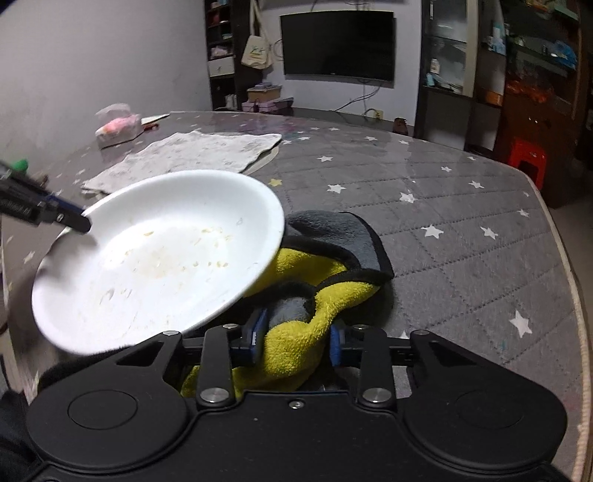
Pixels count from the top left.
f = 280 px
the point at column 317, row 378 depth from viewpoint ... 15.0cm
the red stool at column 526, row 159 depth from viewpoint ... 130.7cm
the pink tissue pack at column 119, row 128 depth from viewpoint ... 58.1cm
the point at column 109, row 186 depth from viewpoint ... 40.3cm
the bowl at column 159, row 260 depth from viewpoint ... 23.2cm
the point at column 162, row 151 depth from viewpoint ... 52.3cm
